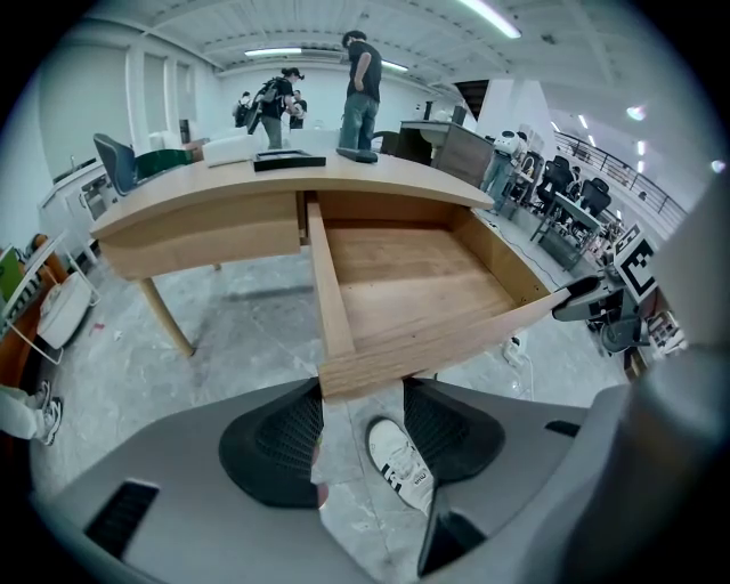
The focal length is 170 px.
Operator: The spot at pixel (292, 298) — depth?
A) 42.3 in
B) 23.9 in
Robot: B
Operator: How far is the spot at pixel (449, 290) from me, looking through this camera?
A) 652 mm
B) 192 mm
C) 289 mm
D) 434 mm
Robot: B
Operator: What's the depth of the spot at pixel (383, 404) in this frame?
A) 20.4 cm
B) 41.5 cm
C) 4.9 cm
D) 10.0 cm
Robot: B
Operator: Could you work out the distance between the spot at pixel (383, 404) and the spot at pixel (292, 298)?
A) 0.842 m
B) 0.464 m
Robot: B
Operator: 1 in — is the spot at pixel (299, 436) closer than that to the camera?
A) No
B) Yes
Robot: A
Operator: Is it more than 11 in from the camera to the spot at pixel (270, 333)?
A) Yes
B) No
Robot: A
